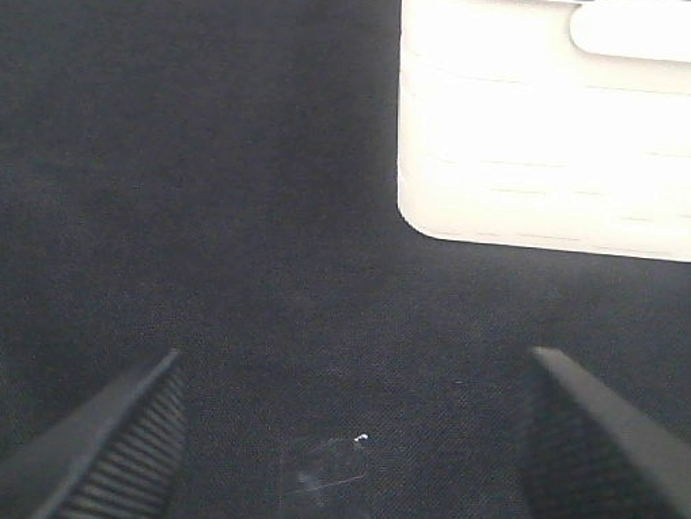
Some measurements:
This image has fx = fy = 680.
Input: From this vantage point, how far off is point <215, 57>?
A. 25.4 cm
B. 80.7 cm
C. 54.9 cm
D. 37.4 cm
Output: C
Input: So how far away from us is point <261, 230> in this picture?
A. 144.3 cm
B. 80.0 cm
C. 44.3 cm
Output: C
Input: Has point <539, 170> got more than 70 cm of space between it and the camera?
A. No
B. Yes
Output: A
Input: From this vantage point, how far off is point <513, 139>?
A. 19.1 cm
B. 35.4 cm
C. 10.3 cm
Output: B
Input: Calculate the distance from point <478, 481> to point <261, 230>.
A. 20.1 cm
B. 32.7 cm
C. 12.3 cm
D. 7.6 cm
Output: A
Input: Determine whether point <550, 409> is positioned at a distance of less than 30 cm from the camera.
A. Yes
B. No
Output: A
